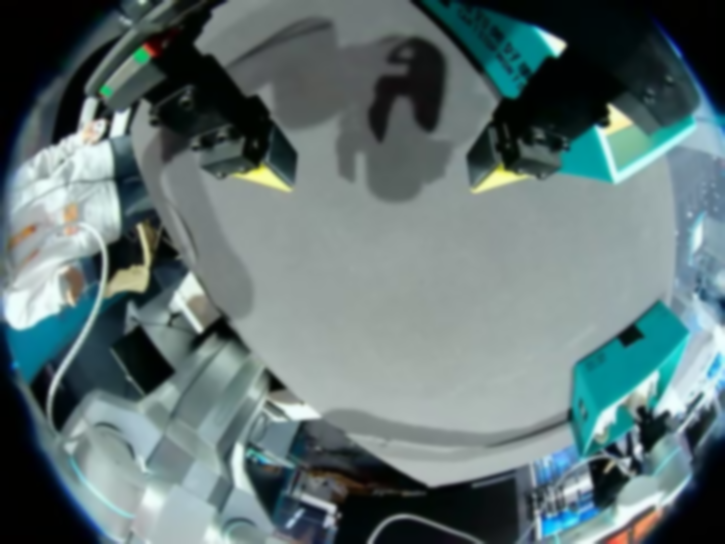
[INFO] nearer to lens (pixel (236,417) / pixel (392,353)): Pixel (392,353).
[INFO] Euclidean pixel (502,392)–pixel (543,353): 12 centimetres.
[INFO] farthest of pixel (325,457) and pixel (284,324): Pixel (325,457).
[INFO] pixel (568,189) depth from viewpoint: 23 centimetres.
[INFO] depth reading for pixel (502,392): 40 centimetres.
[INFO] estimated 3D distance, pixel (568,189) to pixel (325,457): 334 centimetres.
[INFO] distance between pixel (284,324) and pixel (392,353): 20 centimetres.
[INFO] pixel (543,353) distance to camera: 34 centimetres.
